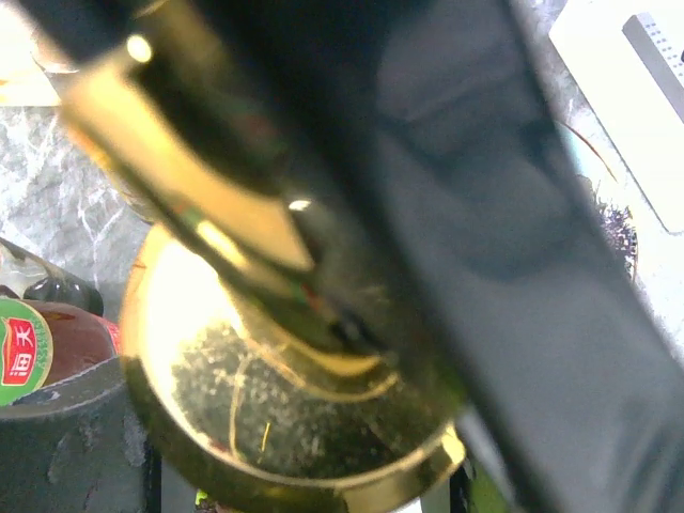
> Along the viewing direction, how far away is the surface at [20, 331]?
5.9 inches
> How far is the surface at [648, 266] beyond the surface at [88, 416] as seen from the camera?
11.1 inches
> i need the depth for the surface at [56, 129]
12.6 inches
> Could you tell me how far apart the surface at [88, 416] and the surface at [92, 214] really are?
11.3 inches
> Could you work out the distance between the surface at [56, 129] and the surface at [67, 355]?
8.6 inches
> Tell me how far into the scene the surface at [67, 355] sits, measured from the camera.
6.8 inches
> The surface at [92, 214] is how far from the camera?
12.1 inches
